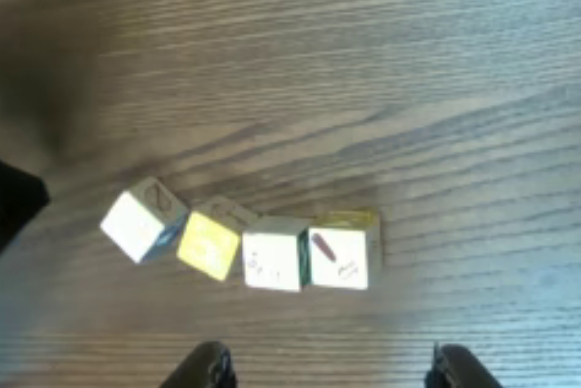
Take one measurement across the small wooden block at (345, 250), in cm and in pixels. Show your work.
Actual size ≈ 3.6 cm
Edge pixels: (307, 250), (378, 250)
Size in the image = 378 - 307 = 71 px
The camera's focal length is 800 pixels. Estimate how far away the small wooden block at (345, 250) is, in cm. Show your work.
Distance = focal length * actual size / size in the image = 800 * 3.6 / 71 = 40.6 cm
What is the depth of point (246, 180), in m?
0.442
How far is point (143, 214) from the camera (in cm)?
44.2
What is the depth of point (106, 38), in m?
0.455
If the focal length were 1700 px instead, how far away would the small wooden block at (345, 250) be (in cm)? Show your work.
Distance = focal length * actual size / size in the image = 1700 * 3.6 / 71 = 86.2 cm
